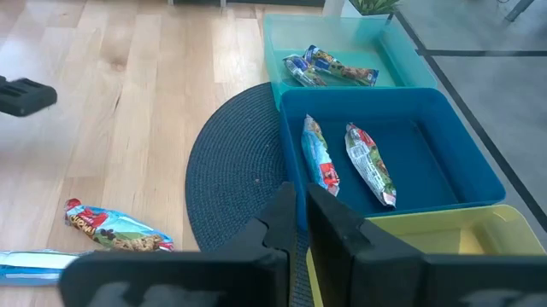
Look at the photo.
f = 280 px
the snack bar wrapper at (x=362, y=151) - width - 0.03 m
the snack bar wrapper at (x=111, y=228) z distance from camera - 0.29 m
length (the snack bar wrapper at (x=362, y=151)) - 0.13 m
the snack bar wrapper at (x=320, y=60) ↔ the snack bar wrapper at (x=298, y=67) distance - 0.05 m
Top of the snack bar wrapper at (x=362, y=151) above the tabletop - 0.03 m
